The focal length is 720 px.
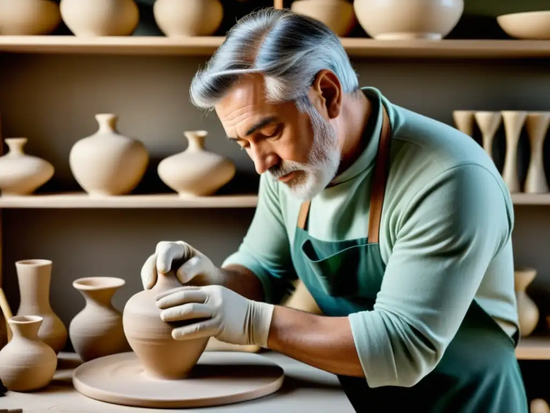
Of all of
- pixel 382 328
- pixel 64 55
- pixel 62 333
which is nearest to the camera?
pixel 382 328

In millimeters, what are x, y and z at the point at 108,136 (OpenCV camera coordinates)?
(-541, -228, 2324)

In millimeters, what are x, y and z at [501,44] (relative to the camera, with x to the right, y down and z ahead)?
(704, -502, 2227)

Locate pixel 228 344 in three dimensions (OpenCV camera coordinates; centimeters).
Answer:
(-14, 41, 211)

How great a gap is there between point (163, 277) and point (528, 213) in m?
1.49

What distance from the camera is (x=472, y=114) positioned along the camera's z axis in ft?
7.89

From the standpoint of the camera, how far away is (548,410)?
2.52 meters

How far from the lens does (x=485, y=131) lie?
7.84 feet

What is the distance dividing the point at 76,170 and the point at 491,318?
1.38 m

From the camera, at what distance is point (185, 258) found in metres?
1.83

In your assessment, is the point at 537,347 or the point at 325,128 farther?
the point at 537,347

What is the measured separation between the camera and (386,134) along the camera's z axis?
171 centimetres

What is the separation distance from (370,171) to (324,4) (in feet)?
2.53

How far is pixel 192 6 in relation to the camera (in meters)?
2.23

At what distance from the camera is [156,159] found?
2.53 m

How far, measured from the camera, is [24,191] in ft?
7.68

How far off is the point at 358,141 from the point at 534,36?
3.07 feet

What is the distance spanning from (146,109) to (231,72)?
1.04m

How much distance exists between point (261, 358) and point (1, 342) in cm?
77

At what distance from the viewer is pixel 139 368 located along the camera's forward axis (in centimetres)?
179

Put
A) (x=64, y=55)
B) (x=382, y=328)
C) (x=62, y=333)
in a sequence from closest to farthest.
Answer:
1. (x=382, y=328)
2. (x=62, y=333)
3. (x=64, y=55)

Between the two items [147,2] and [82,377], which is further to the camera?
[147,2]

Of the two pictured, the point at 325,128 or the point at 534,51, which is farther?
the point at 534,51
